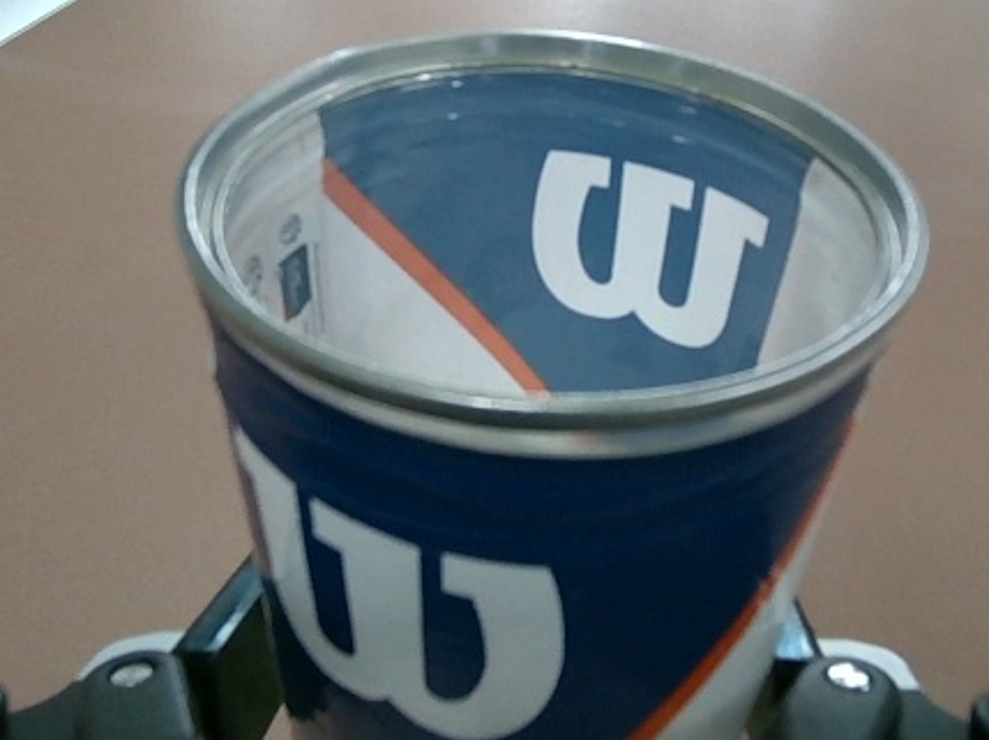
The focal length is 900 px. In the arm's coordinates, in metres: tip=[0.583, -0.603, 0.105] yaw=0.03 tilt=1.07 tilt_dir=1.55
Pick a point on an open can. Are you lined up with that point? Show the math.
Open can: at (554, 425)
Going straight down, the gripper lands: below the image
Error right in the image ≈ 0.002 m
Error up in the image ≈ -0.045 m (measured parallel to the ground, though from here the point appears above the landing spot)
Image right, in the arm's axes = (cos(yaw), sin(yaw)) = (cos(0.03), sin(0.03)) = (1.000, 0.030)
Image up, in the arm's axes = (-sin(yaw), cos(yaw)) = (-0.030, 1.000)
Move = error right × image right + error up × image up = 0.002 × (1.000, 0.030) + (-0.045) × (-0.030, 1.000) = (0.003, -0.045) m
Target = tip + move = (0.583, -0.603) + (0.003, -0.045) = (0.586, -0.648) m
Distance to move = √(0.003² + (-0.045)²) = 0.045 m
Lined up (within 0.02 m)? 0.045 ≥ 0.02, so no
